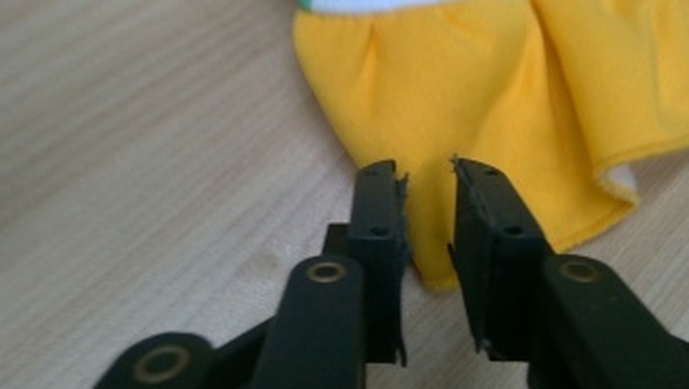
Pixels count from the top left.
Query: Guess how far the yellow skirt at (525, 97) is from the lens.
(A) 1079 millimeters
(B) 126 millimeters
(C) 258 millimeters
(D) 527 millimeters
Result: B
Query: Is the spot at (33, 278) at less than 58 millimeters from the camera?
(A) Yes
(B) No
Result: B
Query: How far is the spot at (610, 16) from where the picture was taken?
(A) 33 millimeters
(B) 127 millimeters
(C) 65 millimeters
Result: B
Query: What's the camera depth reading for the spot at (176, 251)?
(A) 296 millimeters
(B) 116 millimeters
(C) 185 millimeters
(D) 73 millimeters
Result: B
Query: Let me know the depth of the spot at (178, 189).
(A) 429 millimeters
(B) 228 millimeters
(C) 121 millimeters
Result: C
